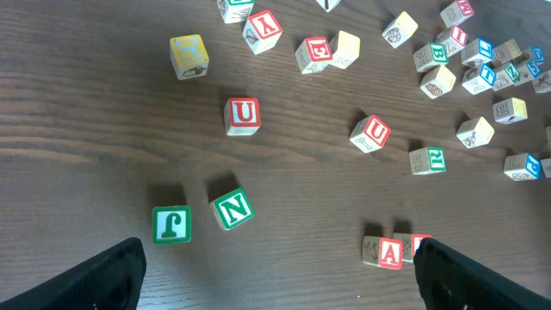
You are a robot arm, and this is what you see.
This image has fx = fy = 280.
Operator: Which side of the red-edged block at [391, 245], right or left from the camera's view, can a gripper come in from sideways with no risk of bumping the cube at [188, 51]?
Robot: right
Operator: If the robot was trying to centre the cube at [188, 51], did its aim overshoot to the left?
Robot: no
Operator: Moving your eyes downward from the top of the picture, which do you hit first: the red-edged block at [391, 245] or the cube at [188, 51]?
Robot: the cube
